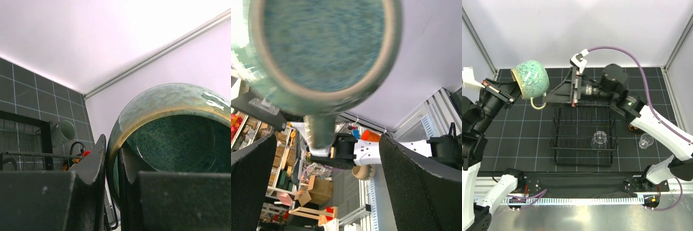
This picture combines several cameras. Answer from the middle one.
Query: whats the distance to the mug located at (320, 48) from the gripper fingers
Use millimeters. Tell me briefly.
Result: Looks like 70mm.
